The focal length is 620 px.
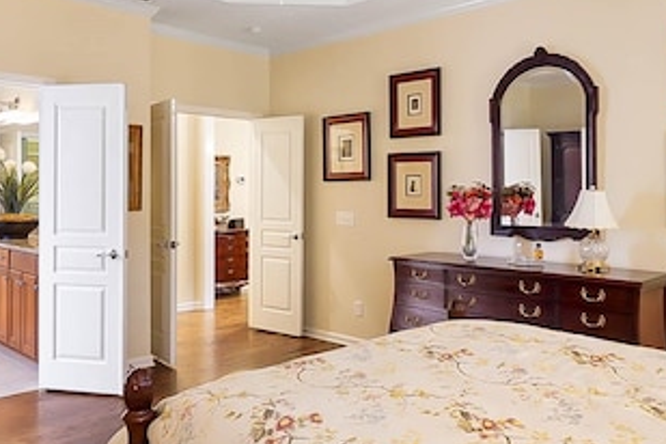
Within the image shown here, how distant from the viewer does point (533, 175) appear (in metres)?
4.05

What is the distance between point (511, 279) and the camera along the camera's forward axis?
143 inches

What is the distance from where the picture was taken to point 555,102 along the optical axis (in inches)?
156

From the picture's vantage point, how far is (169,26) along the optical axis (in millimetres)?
5061

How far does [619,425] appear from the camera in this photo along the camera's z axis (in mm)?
1393

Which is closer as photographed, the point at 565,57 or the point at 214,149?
the point at 565,57

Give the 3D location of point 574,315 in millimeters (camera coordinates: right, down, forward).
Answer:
(1318, 508, 3380)

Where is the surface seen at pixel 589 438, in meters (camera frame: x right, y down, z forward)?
(0.55, 0.46, 1.32)

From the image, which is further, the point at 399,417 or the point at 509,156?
the point at 509,156

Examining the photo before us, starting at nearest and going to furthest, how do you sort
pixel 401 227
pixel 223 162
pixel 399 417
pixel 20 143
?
pixel 399 417
pixel 401 227
pixel 20 143
pixel 223 162

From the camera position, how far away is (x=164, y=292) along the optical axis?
15.8 feet

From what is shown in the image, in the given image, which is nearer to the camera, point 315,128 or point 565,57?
point 565,57

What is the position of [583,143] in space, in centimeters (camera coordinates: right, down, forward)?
(155, -49, 381)

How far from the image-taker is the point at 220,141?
27.5 ft

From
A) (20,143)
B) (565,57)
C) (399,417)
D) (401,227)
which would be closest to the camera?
(399,417)

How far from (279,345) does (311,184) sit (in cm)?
144

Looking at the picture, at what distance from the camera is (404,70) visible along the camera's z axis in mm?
4806

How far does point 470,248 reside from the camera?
4147mm

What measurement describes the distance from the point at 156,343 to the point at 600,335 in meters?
3.31

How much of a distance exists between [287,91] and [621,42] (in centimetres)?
300

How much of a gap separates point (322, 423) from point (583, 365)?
901 millimetres

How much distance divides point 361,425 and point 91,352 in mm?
3250

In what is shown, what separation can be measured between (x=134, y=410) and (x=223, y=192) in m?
7.03
